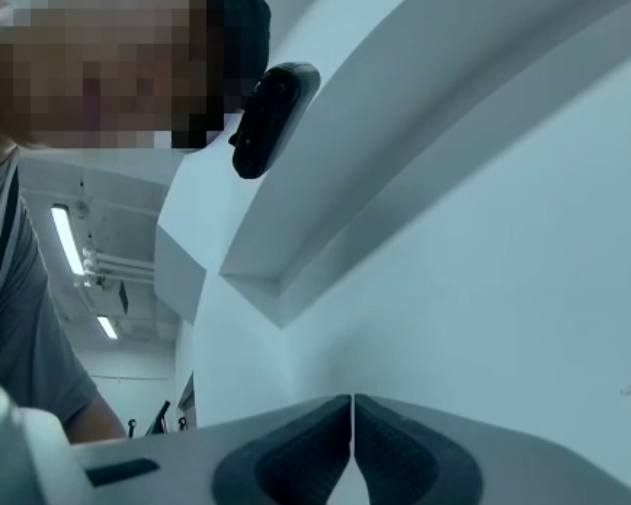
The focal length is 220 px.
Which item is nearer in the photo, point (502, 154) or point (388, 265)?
point (502, 154)

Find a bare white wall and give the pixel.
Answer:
(586, 211)

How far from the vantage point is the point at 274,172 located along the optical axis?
1.219 ft

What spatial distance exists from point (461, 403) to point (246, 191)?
0.444 meters

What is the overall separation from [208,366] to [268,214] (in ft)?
1.080

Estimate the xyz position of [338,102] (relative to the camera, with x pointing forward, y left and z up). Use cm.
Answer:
(29.2, -2.5, 21.5)

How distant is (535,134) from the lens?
15.5 centimetres

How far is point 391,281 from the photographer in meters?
0.277

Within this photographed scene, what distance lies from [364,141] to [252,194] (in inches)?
8.34

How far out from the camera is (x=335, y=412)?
0.266 ft

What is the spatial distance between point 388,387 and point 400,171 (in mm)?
307

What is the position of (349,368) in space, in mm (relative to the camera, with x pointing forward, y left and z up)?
(304, -49, -179)

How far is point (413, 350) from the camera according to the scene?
0.735ft

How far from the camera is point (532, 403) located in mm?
105

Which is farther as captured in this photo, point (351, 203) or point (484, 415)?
point (351, 203)

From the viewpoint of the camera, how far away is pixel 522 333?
0.134 metres

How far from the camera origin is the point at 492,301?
0.545 ft

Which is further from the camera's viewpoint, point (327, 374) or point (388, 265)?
point (327, 374)
